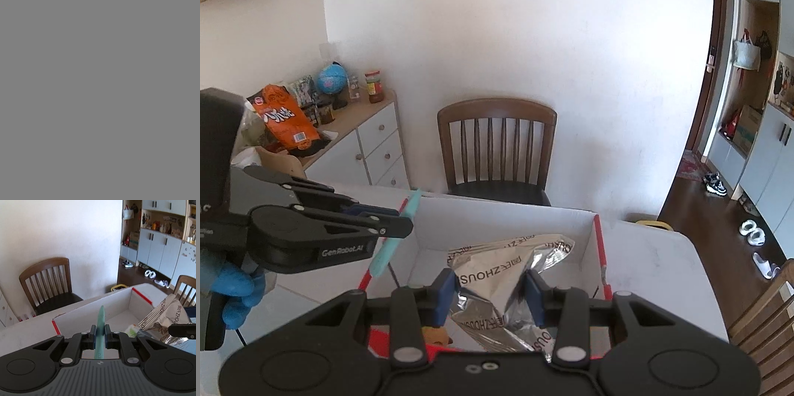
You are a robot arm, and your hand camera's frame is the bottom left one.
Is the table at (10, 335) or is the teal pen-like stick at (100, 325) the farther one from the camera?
The table.
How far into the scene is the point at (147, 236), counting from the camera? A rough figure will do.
195 cm.
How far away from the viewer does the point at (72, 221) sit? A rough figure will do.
77 cm.
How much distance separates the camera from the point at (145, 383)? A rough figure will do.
4 cm.
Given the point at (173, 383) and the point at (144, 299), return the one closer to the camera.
The point at (173, 383).
